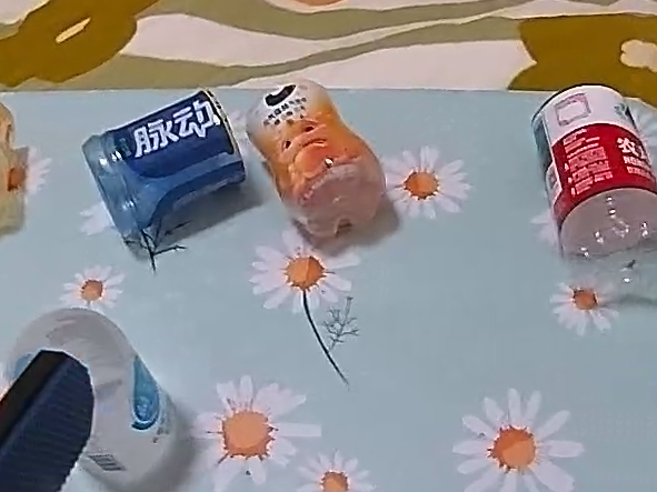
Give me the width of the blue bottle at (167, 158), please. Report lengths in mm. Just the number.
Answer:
84
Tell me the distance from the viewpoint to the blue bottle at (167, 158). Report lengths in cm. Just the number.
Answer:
37.8
